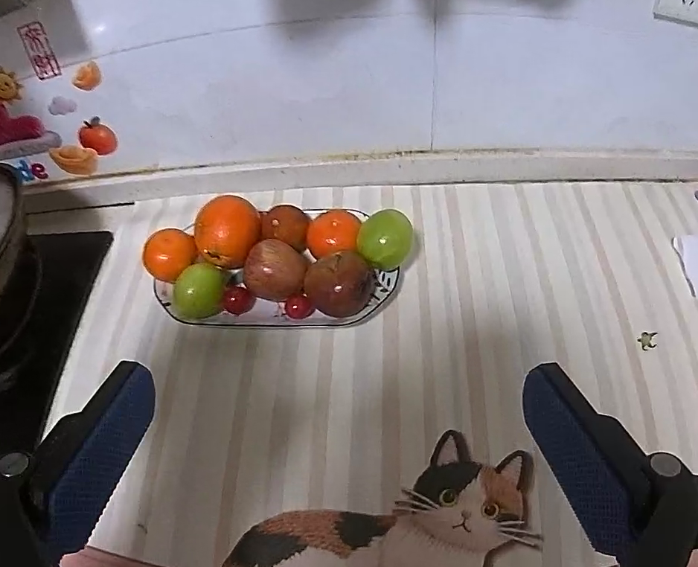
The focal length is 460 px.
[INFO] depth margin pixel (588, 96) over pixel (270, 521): 11.6 centimeters
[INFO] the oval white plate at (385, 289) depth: 47.9 centimeters
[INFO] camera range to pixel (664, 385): 39.8 centimeters
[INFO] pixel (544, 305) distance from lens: 47.4 centimeters
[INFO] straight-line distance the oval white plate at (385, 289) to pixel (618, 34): 40.4 centimeters
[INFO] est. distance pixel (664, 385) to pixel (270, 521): 41.5 centimeters
